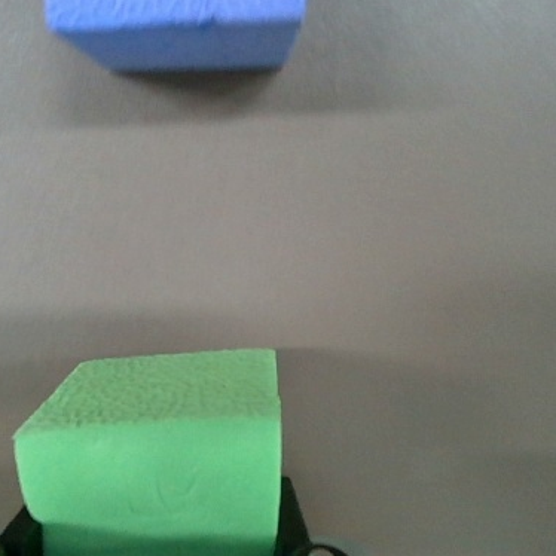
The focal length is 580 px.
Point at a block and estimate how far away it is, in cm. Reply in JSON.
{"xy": [147, 6], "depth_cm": 12.4}
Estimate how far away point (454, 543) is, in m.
0.21
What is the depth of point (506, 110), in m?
0.18
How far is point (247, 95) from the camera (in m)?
0.18
